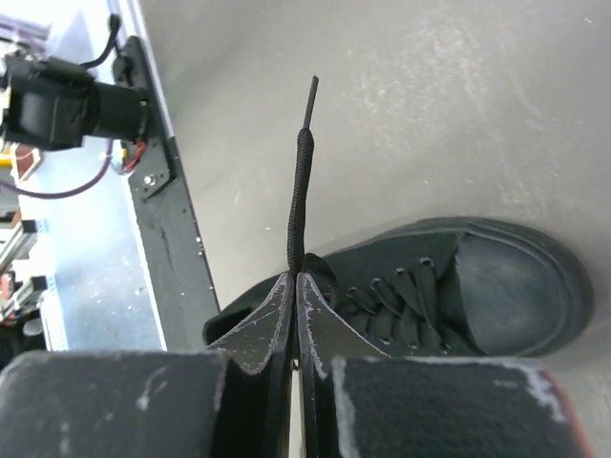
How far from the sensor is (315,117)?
0.999ft

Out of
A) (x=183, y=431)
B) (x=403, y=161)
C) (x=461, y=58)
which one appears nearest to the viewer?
(x=183, y=431)

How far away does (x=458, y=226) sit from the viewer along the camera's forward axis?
0.21 meters

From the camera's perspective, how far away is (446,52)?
23.6 cm

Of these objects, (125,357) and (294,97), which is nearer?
(125,357)

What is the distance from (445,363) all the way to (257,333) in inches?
2.38

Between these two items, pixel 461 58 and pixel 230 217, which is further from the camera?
pixel 230 217

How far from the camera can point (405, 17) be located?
25.1 centimetres

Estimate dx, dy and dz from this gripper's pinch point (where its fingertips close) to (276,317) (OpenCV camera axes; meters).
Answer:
(-0.004, 0.002, -0.050)

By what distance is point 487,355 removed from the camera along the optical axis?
0.636 ft

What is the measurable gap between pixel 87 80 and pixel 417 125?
336 millimetres

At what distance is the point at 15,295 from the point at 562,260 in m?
0.95

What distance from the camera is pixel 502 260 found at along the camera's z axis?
0.619 feet

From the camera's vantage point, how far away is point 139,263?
0.49 metres

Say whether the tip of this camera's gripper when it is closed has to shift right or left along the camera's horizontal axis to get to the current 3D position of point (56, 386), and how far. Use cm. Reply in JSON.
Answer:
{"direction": "left", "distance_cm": 1.8}

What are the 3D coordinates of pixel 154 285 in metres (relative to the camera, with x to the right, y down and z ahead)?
(-0.192, 0.068, 0.473)

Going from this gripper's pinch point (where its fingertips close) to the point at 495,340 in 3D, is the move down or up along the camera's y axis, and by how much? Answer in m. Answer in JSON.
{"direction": "down", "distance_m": 0.035}

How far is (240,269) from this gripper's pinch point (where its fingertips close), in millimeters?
236

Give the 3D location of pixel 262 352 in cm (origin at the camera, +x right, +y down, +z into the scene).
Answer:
(-0.9, 2.4, 7.6)

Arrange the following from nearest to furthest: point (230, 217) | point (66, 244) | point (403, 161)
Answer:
point (403, 161) → point (230, 217) → point (66, 244)

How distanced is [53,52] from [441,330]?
777 millimetres

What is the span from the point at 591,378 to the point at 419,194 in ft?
0.46

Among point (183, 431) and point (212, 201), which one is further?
point (212, 201)

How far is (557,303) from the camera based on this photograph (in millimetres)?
173

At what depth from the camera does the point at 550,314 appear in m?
0.17

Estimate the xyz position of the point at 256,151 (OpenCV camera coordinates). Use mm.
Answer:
(-46, -76, 350)

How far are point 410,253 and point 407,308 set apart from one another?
0.108ft
